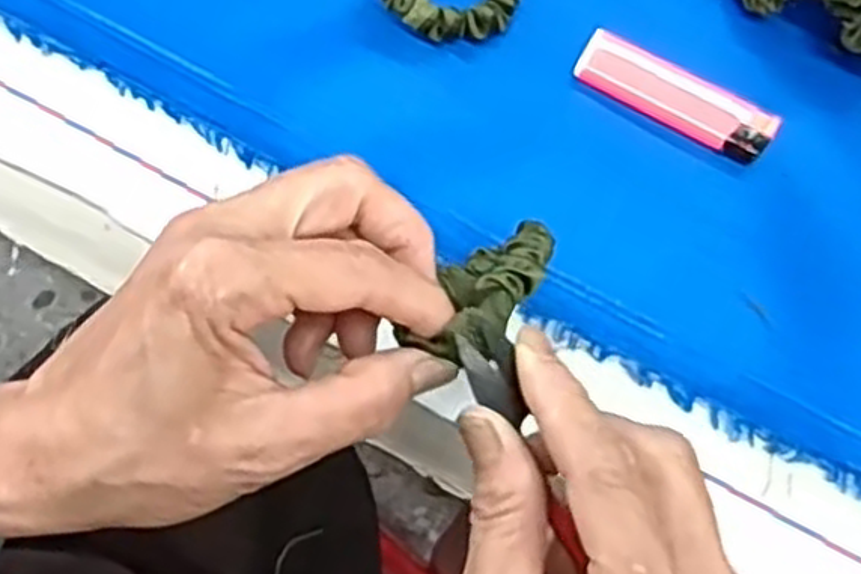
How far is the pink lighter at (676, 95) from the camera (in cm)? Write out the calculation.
Edges: (582, 50), (770, 145)
True span ≈ 8.4 cm
Apparent span = √((770 - 582)² + (145 - 50)²) = 211 px
Focal length ≈ 980 px
Distance = focal length · true span / apparent span = 980 · 8.4 / 211 = 39.0 cm
